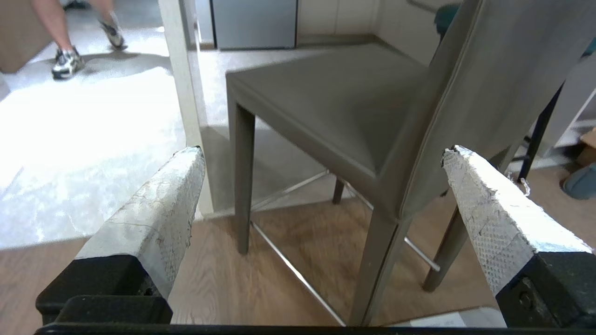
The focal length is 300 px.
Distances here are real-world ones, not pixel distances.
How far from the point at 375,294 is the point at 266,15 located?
2233 millimetres

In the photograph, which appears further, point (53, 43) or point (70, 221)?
point (53, 43)

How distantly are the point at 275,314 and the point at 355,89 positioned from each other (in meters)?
0.59

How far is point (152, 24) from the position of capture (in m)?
2.57

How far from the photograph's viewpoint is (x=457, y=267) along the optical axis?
92.0 cm

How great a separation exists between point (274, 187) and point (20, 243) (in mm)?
778

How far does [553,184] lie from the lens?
4.103 ft

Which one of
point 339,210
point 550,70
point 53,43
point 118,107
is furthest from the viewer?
point 53,43

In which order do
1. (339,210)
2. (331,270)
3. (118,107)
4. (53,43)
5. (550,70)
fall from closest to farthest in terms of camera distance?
(550,70)
(331,270)
(339,210)
(118,107)
(53,43)

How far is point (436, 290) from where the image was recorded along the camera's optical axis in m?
0.86

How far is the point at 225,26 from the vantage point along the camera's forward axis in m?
2.17

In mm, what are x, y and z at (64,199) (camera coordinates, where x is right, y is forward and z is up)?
(-786, 1003, -95)

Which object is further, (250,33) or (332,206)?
(250,33)

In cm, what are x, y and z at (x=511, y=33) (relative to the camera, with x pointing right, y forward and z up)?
(18.3, 25.4, 11.8)

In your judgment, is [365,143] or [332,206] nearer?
[365,143]

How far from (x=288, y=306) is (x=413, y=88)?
24.23 inches

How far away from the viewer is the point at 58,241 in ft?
2.87

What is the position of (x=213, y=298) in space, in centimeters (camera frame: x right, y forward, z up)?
(-22.3, 79.4, -33.6)

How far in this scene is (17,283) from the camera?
772 mm

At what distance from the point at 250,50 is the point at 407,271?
1.99m

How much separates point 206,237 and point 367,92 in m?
0.68

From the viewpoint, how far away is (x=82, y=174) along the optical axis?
3.617 ft

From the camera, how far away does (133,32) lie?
242.6cm
